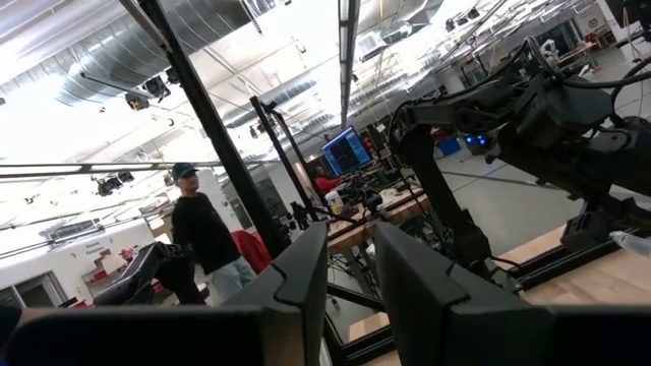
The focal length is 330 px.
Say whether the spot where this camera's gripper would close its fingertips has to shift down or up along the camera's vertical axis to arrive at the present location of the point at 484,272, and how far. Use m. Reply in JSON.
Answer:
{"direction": "down", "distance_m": 0.180}

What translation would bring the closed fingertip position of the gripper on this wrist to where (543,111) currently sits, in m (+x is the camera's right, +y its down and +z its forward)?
(0.235, -0.095, 0.256)

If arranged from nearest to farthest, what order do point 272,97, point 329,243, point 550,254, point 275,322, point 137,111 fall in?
point 275,322 → point 550,254 → point 329,243 → point 137,111 → point 272,97

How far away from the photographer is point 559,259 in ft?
2.244

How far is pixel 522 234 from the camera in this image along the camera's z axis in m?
2.718

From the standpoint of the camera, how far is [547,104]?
35.6 cm

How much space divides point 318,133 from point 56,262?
432.2 centimetres

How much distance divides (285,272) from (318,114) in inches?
222.48

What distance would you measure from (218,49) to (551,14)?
206.37 inches

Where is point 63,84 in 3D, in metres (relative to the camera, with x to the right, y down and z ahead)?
(-1.967, -0.718, 2.464)

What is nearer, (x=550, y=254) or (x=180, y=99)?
(x=550, y=254)

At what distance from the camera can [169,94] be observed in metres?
3.795

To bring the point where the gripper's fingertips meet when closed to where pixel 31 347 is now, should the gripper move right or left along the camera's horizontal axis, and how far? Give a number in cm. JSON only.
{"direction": "left", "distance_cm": 4.1}

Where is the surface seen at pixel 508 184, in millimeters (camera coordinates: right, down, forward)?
(2306, 57, 4105)

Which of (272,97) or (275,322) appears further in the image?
(272,97)

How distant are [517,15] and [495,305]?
680.6cm

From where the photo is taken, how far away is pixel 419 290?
72mm

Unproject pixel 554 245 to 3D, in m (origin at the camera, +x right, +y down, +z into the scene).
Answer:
(0.544, 0.155, 0.770)

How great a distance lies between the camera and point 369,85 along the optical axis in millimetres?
5689

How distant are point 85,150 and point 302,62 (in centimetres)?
320.8

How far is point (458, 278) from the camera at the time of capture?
0.068 m

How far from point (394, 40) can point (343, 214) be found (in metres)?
4.030

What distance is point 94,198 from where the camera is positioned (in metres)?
5.095

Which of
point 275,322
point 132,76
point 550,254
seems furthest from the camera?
point 132,76

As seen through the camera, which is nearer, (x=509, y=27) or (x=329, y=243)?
(x=329, y=243)

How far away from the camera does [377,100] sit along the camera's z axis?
18.820 ft

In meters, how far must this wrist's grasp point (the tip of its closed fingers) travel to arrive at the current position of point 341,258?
2.034
